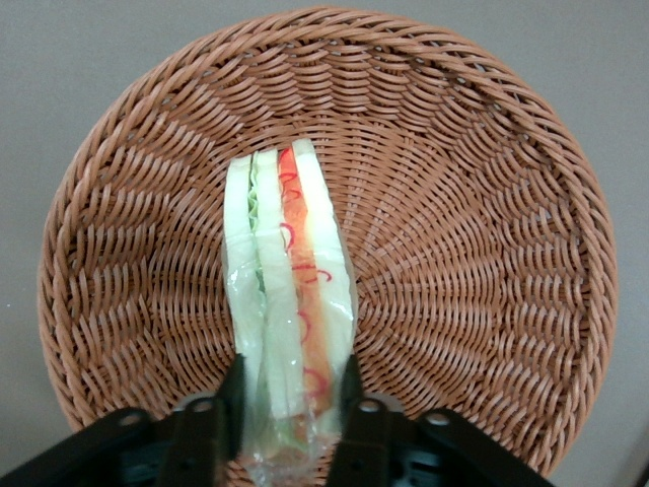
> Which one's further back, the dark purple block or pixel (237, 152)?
No dark purple block in this image.
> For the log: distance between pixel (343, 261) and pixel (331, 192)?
About 87 millimeters.
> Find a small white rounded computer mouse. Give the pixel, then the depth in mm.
Not in this picture.
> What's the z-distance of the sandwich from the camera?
About 153 millimeters.
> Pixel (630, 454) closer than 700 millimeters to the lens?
Yes.
